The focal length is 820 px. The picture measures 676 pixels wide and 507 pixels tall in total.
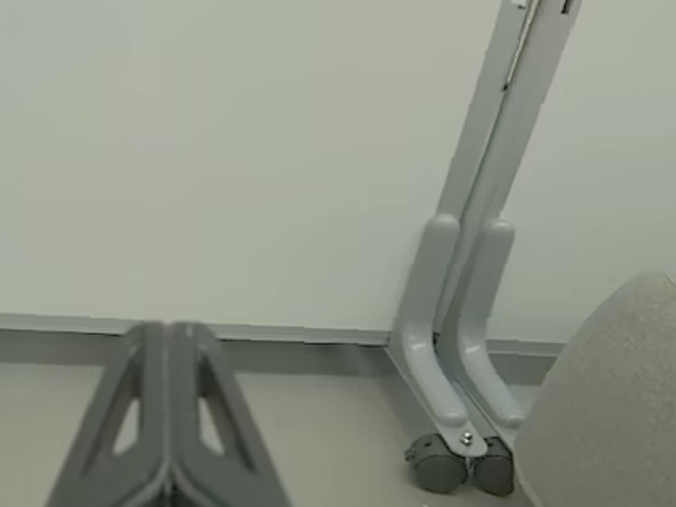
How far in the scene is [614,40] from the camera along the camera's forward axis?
3.031ft

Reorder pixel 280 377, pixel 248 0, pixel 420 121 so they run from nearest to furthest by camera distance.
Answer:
1. pixel 248 0
2. pixel 420 121
3. pixel 280 377

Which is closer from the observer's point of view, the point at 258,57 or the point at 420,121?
the point at 258,57

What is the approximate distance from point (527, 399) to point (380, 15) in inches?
18.73

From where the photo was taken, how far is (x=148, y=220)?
852 mm

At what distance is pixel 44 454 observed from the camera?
0.780 metres

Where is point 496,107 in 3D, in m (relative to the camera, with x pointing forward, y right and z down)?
(0.922, 0.158, -0.149)

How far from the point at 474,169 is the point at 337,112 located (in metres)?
0.175

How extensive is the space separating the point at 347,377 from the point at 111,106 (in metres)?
0.453

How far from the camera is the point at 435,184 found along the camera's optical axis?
943mm

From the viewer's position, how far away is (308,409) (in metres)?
0.960

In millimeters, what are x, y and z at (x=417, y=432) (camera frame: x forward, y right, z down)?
(974, 89, 205)

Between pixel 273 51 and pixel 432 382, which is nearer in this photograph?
pixel 273 51

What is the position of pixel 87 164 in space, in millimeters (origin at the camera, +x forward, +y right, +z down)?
(802, -246, -91)

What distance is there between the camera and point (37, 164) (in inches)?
30.90

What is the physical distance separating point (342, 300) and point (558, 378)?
298mm

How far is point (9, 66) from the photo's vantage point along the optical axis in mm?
734

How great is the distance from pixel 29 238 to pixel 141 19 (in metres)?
0.250

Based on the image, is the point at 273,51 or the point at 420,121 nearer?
the point at 273,51

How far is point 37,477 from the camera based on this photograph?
0.752m

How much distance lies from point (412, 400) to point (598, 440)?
36.8cm

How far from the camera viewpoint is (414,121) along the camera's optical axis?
89.7 cm

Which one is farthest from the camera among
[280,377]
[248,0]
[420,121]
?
[280,377]
